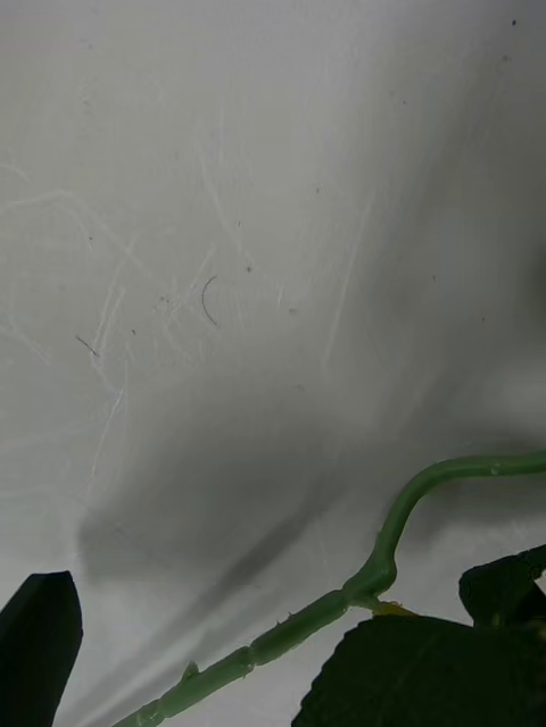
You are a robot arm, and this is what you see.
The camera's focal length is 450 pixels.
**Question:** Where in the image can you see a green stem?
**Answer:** [341, 602]

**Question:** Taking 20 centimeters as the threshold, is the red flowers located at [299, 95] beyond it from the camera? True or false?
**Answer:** Not in this picture.

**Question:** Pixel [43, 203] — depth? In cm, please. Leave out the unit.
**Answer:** 8.2

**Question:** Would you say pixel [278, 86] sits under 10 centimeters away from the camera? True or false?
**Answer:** True.

